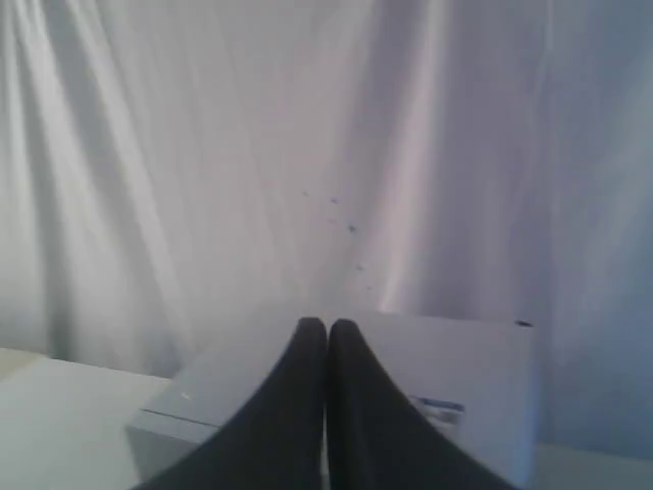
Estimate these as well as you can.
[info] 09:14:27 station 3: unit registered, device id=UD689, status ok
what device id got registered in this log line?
the device id is UD689.
Is the surface at column 178, row 449 or is the surface at column 48, row 213 the farther one from the camera?
the surface at column 48, row 213
Let me know the depth of the surface at column 27, row 194. A rough figure will do.
around 112 cm
I want to know how far the surface at column 303, row 54 is from the camera. A rough figure will do.
around 75 cm
The surface at column 563, row 130 or the surface at column 252, row 296, farther from camera?
the surface at column 252, row 296
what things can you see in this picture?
a curtain, a boxy pale object, dark gripper fingers, a pale surface
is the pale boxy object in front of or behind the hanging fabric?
front
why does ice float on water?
ice is less dense than liquid water, because water expands when it freezes.
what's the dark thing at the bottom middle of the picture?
it looks like the two dark fingers of the gripper, held close together.
